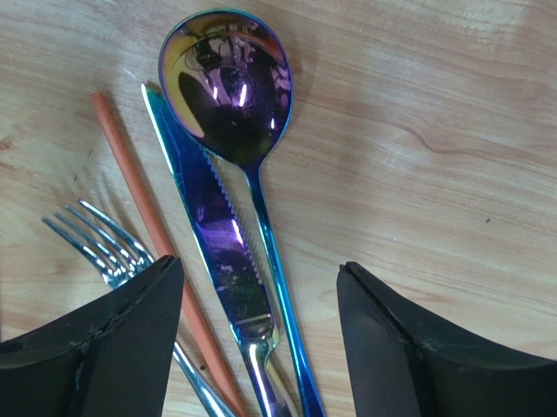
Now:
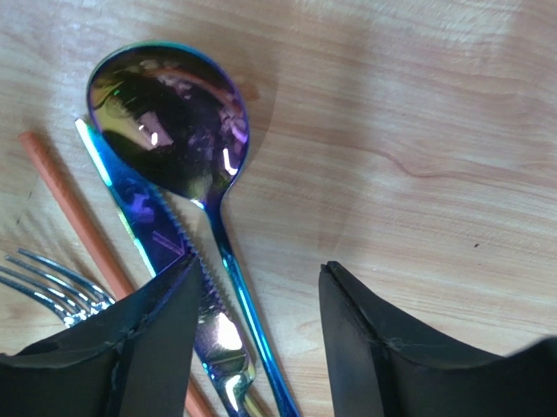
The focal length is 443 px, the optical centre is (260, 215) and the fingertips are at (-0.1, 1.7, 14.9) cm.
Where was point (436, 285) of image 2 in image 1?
[450, 258]
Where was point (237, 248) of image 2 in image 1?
[271, 213]
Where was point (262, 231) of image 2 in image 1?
[295, 197]
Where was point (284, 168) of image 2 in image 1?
[318, 138]
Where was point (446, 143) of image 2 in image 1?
[463, 121]
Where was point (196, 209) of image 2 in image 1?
[238, 173]
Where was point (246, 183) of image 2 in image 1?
[284, 151]
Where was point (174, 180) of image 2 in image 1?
[221, 145]
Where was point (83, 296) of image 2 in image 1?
[125, 253]
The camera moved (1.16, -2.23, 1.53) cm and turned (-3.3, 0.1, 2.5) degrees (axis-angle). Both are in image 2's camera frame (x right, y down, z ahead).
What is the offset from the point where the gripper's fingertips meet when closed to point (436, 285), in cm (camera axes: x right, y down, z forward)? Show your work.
In image 1: (450, 258)
Lens distortion: small
With the camera's turn undone = (450, 258) rotated by (3.3, -0.1, -2.5) degrees = (450, 224)
Shift in y = 224 - 285 = -61 px
Pixels from centre = 224 - 215 = 9 px
Depth = (focal length × move down - pixels from centre × move ahead) / shift = (443 × (-2.23) - 9 × 1.53) / (-61) = (-987.89 - 13.77) / (-61) = -1001.66 / (-61) = 16.4 cm
Right of the camera = (x - centre x) × depth / focal length = (436 - 260) × 16.4 / 443 = 6.5 cm
Down from the camera = (y - centre y) × depth / focal length = (285 - 215) × 16.4 / 443 = 2.6 cm
Offset = (right, down, depth) - fingertips = (6.5, 2.6, 16.4) - (-0.1, 1.7, 14.9) = (6.6, 0.9, 1.5) cm
Between the fingers? no
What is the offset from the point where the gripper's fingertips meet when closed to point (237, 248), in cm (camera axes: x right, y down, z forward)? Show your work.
In image 1: (271, 213)
Lens distortion: small
With the camera's turn undone = (271, 213) rotated by (3.3, -0.1, -2.5) degrees = (270, 187)
Shift in y = 187 - 248 = -61 px
Pixels from centre = 187 - 215 = -28 px
Depth = (focal length × move down - pixels from centre × move ahead) / shift = (443 × (-2.23) - (-28) × 1.53) / (-61) = (-987.89 - (-42.84)) / (-61) = -945.05 / (-61) = 15.5 cm
Right of the camera = (x - centre x) × depth / focal length = (237 - 260) × 15.5 / 443 = -0.8 cm
Down from the camera = (y - centre y) × depth / focal length = (248 - 215) × 15.5 / 443 = 1.2 cm
Offset = (right, down, depth) - fingertips = (-0.8, 1.2, 15.5) - (-0.1, 1.7, 14.9) = (-0.7, -0.5, 0.6) cm
Between the fingers? maybe
